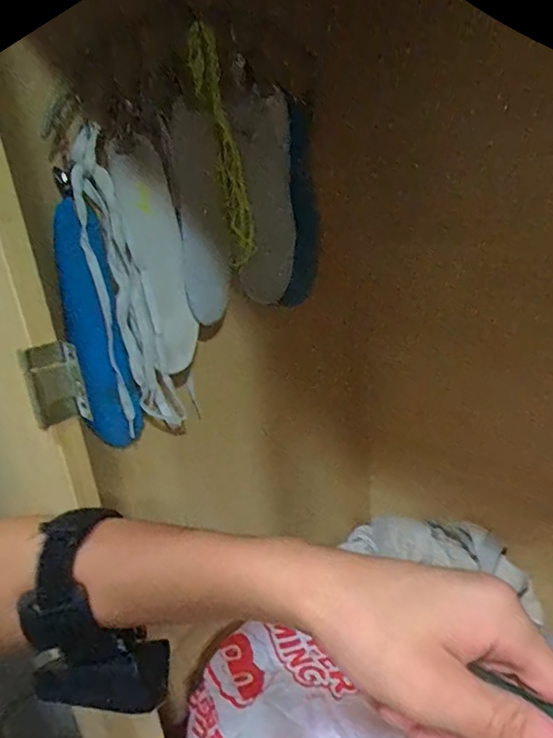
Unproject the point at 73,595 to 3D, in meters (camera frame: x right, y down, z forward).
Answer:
(-0.098, 0.110, 0.254)

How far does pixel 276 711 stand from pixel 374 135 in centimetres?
74.6

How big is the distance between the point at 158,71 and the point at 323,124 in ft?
0.789

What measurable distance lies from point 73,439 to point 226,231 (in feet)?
1.242

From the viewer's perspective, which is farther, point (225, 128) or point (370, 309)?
point (370, 309)

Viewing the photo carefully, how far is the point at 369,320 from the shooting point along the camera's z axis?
87.0 cm

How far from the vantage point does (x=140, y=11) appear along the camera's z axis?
1.688ft

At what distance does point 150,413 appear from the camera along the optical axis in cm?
60.8

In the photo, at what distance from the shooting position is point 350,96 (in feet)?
2.322

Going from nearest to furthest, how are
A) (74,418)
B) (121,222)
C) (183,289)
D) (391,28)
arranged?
(74,418), (121,222), (183,289), (391,28)

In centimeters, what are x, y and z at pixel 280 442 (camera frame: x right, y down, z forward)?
(0.7, 12.9, 92.2)

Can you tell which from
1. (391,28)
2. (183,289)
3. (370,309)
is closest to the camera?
(183,289)

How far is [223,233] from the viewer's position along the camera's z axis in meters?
0.644

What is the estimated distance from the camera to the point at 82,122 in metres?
0.501

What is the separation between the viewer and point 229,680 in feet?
1.967

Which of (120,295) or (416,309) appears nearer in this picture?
(120,295)

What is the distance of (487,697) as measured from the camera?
18.9 cm

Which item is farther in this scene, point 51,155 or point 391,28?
point 391,28

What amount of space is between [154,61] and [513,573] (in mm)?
823

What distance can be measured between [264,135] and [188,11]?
0.152m

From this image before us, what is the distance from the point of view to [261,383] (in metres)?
0.849

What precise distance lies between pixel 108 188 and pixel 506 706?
0.514 meters

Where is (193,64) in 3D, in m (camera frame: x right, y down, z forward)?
(-0.090, -0.331, 0.569)
